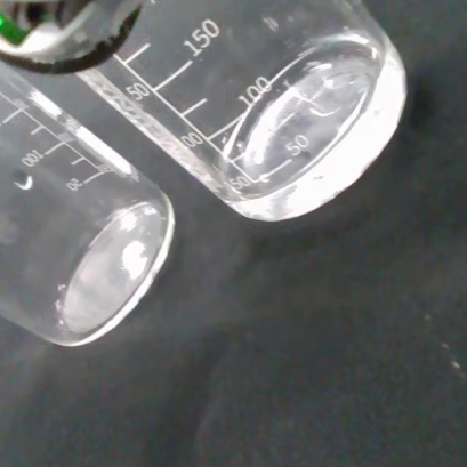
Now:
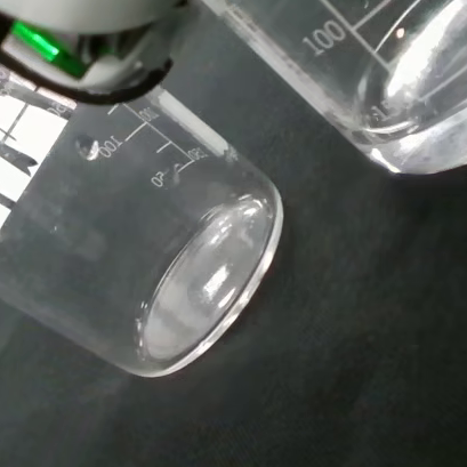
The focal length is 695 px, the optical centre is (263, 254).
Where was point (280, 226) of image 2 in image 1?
[172, 231]
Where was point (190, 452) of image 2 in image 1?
[101, 403]
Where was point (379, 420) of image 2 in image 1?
[227, 382]
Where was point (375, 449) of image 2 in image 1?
[222, 400]
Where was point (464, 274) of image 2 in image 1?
[285, 286]
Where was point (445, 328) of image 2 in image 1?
[271, 322]
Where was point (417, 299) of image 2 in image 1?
[257, 301]
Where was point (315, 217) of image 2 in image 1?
[196, 228]
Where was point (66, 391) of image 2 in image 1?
out of view
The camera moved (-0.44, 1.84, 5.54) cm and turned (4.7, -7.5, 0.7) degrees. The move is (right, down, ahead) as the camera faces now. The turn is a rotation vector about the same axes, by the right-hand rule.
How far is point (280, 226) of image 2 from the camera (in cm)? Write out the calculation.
Same point in image 1: (172, 231)
Lens distortion: small
With the camera's turn undone = (172, 231) rotated by (-4.7, 7.5, -0.7) degrees = (264, 289)
Disparity in y = 289 - 226 = 63 px
Pixels from centre = 289 - 254 = 35 px
Depth = (focal length · move down - pixels from centre · move ahead) / disparity = (695 · 1.84 - 35 · 5.54) / 63 = (1278.8 - 193.9) / 63 = 1084.9 / 63 = 17.2 cm
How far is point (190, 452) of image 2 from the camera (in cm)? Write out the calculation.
Same point in image 1: (101, 403)
Lens distortion: small
With the camera's turn undone = (101, 403) rotated by (-4.7, 7.5, -0.7) degrees = (194, 461)
Disparity in y = 461 - 452 = 9 px, too small to triangulate
Depth by eye ≈ 14.1 cm
